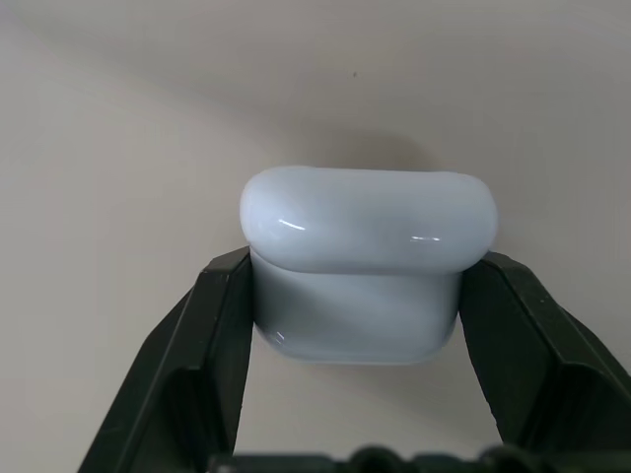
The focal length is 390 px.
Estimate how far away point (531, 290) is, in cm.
7.1
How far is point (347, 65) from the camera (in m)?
0.098
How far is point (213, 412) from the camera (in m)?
0.064
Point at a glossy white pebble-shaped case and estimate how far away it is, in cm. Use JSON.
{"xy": [362, 253], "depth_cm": 7.4}
